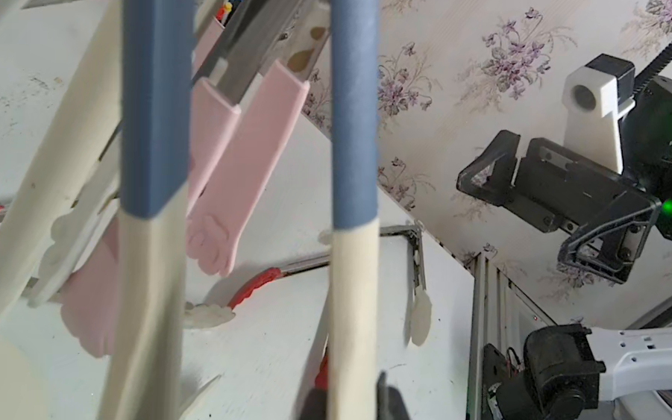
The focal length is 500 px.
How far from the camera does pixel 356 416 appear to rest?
75 millimetres

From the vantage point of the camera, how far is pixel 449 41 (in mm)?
820

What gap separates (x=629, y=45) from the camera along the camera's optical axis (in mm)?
747

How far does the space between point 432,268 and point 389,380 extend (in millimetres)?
251

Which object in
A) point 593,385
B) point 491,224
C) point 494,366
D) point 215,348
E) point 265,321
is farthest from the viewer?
point 491,224

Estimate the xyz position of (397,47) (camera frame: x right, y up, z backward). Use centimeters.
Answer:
(10.7, 26.9, -84.7)

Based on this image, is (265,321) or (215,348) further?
(265,321)

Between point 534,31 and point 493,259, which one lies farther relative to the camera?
point 493,259

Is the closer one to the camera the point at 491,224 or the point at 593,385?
the point at 593,385

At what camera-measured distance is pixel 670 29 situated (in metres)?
0.721

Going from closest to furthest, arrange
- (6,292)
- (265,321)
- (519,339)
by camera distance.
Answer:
(6,292), (265,321), (519,339)

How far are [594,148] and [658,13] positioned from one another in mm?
482

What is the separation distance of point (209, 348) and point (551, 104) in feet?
2.133

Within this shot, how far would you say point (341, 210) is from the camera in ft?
0.223

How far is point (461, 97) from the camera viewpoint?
33.71 inches

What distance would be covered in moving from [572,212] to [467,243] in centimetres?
55.9

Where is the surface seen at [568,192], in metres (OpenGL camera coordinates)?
(0.199, 0.015, -0.423)

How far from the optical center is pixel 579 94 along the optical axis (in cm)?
38.3

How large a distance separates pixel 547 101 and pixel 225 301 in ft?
1.999

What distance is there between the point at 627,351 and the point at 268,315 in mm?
412

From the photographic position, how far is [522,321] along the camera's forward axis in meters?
0.908

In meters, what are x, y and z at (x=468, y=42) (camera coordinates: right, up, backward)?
(0.224, 0.268, -0.812)

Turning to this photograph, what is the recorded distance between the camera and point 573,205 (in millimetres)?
423
